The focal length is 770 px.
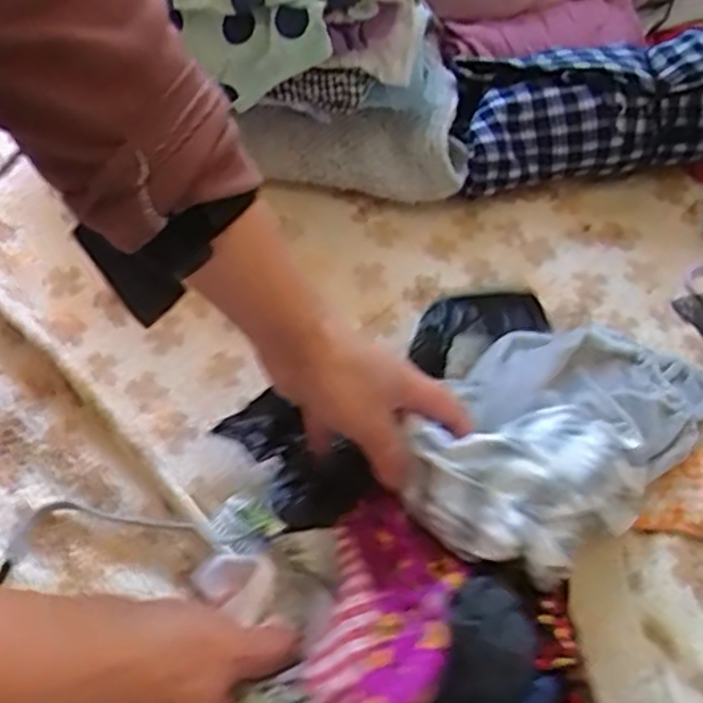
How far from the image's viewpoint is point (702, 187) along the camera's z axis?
2.368 feet

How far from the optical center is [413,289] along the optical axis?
658 mm

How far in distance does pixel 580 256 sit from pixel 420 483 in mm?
309

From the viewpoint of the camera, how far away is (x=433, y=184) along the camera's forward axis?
673mm

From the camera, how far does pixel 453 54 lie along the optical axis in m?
0.735

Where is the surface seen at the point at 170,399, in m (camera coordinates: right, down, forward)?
(-0.139, 0.036, 0.587)

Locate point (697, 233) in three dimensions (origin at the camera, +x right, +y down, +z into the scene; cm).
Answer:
(30.9, -10.7, 70.9)

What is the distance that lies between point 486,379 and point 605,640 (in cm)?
17.7

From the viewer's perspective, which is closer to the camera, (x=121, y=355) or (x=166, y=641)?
(x=166, y=641)

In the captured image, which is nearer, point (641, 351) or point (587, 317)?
point (641, 351)

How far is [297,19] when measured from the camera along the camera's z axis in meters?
0.561

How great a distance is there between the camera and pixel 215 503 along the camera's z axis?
21.39 inches

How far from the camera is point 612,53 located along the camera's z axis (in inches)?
26.43

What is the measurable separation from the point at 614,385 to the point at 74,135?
1.332 ft

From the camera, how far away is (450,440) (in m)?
0.464

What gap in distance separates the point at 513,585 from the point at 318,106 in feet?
1.308

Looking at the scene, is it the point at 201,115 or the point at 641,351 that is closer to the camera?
the point at 201,115

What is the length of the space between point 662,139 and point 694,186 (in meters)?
0.072

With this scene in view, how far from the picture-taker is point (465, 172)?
0.673m

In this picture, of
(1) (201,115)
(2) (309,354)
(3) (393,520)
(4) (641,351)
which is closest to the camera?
(1) (201,115)

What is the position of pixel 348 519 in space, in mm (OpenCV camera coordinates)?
(-3, 104, 497)

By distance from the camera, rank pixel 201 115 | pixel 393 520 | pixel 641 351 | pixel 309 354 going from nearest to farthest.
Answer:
pixel 201 115, pixel 309 354, pixel 393 520, pixel 641 351

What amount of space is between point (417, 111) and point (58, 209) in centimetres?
34.3
